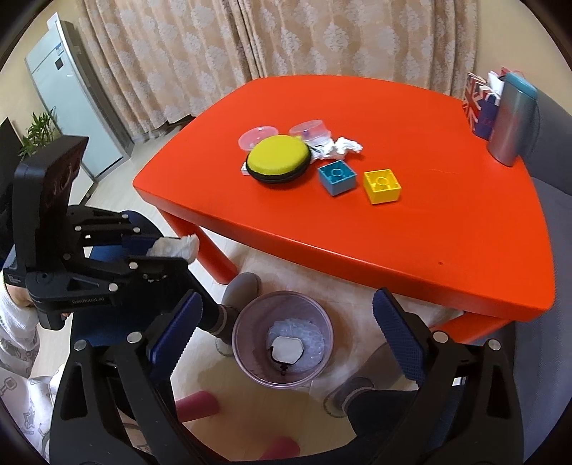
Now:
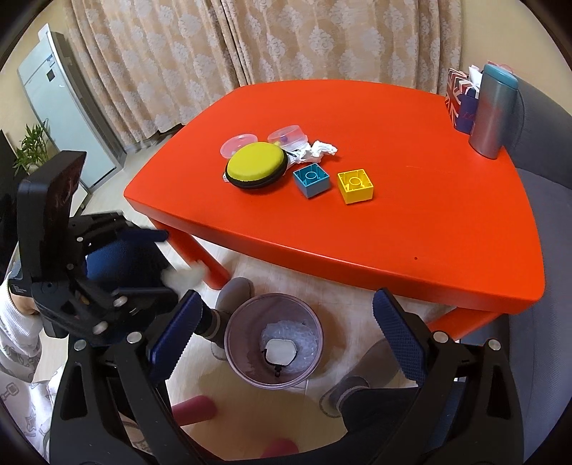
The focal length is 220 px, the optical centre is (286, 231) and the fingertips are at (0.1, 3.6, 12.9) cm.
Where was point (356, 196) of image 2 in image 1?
[383, 196]
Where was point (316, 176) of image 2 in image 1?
[342, 174]
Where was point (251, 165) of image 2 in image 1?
[274, 159]
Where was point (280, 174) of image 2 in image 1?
[303, 169]
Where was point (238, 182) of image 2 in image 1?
[260, 176]
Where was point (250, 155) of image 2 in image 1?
[273, 148]
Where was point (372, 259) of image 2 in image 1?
[398, 262]
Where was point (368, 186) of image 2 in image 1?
[396, 187]
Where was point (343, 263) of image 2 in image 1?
[369, 265]
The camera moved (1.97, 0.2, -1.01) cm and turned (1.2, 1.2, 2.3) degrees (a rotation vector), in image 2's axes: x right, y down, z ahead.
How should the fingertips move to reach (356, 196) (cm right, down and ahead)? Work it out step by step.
In image 1: (383, 196)
Lens distortion: too large to triangulate
Depth ≈ 22.4 cm
Right of the camera ≈ 7.5 cm
Down from the camera ≈ -3.8 cm
From the fingertips = (right, down, depth) − fingertips = (7.5, -3.8, 22.4) − (0.1, 3.6, 12.9) = (7.4, -7.4, 9.5) cm
If I closed now, would that point be between the fingertips? no
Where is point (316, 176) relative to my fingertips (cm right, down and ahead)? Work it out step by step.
In image 1: (342, 174)
Lens distortion: too large to triangulate
Depth ≈ 24.2 cm
Right of the camera ≈ 3.4 cm
Down from the camera ≈ -6.2 cm
From the fingertips = (right, down, depth) − fingertips = (3.4, -6.2, 24.2) − (0.1, 3.6, 12.9) = (3.3, -9.8, 11.3) cm
If I closed now, would that point be between the fingertips? no
